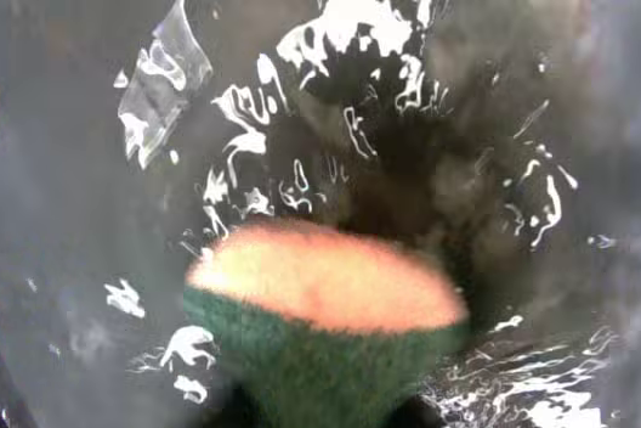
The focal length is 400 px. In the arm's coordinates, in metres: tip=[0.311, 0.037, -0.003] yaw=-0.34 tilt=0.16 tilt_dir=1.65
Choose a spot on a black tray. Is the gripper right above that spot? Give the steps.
Black tray: at (52, 182)
Going straight down, the gripper lands at: (315, 358)
Gap right in the image ≈ -0.061 m
Gap up in the image ≈ 0.042 m
Image right, in the arm's axes = (cos(yaw), sin(yaw)) = (cos(-0.34), sin(-0.34)) = (0.943, -0.333)
Image up, in the arm's axes = (-sin(yaw), cos(yaw)) = (0.333, 0.943)
Move = gap right × image right + gap up × image up = -0.061 × (0.943, -0.333) + 0.042 × (0.333, 0.943) = (-0.044, 0.060) m
Goal = tip + move = (0.311, 0.037) + (-0.044, 0.060) = (0.267, 0.097) m
Distance to move = √((-0.044)² + 0.060²) = 0.074 m
Lined up (within 0.02 m)? 0.074 ≥ 0.02, so no
